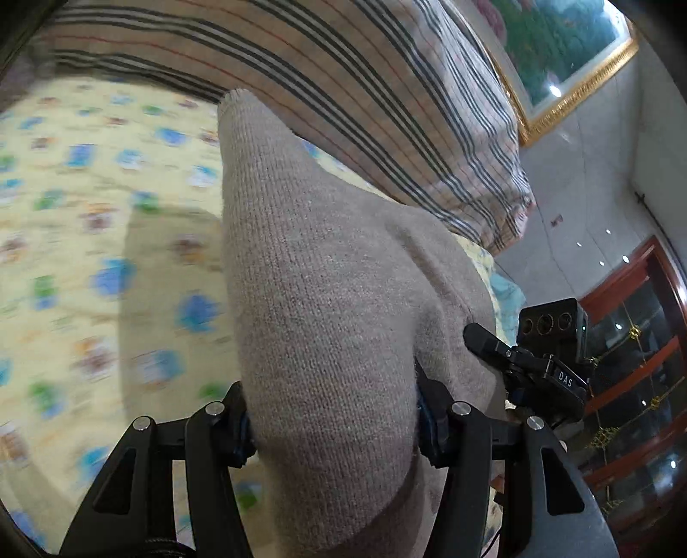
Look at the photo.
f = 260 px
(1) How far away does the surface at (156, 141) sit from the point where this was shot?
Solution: Approx. 186 mm
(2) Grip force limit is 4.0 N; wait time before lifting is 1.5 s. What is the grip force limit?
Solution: The grip force limit is 4.0 N.
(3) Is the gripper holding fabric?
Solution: Yes, a knit fabric.
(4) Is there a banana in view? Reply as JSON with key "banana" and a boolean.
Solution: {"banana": false}
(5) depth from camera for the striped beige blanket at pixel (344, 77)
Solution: Approx. 270 mm
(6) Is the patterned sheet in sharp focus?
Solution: No, the patterned sheet looks blurry.
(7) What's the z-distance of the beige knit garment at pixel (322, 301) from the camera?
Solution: Approx. 78 mm
